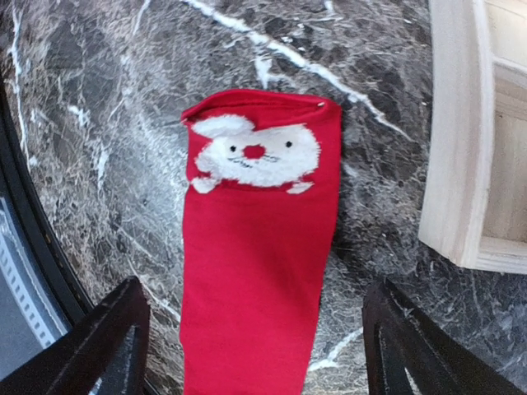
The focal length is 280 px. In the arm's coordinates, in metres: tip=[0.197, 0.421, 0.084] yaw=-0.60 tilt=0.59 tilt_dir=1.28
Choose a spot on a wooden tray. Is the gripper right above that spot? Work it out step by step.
Wooden tray: at (474, 207)
Spot straight below the gripper: (284, 251)
Offset right in the image ≈ 0.073 m
Offset up in the image ≈ 0.027 m
Image right, in the arm's axes = (cos(yaw), sin(yaw)) = (cos(-0.60), sin(-0.60)) = (0.825, -0.565)
Image up, in the arm's axes = (-sin(yaw), cos(yaw)) = (0.565, 0.825)
Move = offset right × image right + offset up × image up = 0.073 × (0.825, -0.565) + 0.027 × (0.565, 0.825) = (0.075, -0.019) m
Target = tip + move = (0.197, 0.421) + (0.075, -0.019) = (0.272, 0.402) m
Distance to move = √(0.075² + (-0.019)²) = 0.077 m
Lined up (within 0.02 m)? 0.077 ≥ 0.02, so no
